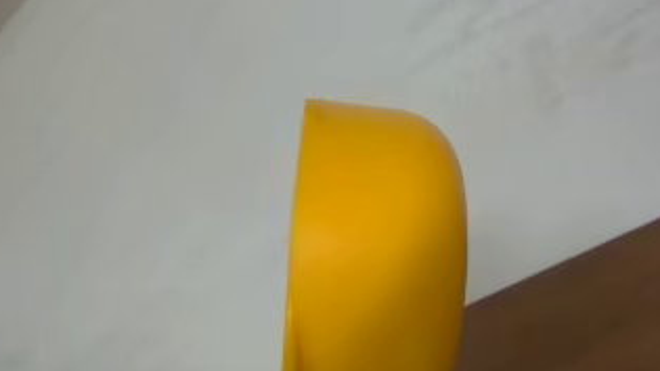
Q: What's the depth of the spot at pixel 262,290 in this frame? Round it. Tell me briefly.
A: Roughly 53 cm from the viewpoint.
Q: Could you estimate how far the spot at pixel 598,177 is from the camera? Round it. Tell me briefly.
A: The spot at pixel 598,177 sits about 44 cm away.
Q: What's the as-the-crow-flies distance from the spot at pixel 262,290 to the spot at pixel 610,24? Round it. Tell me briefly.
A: Straight line: 31 cm.
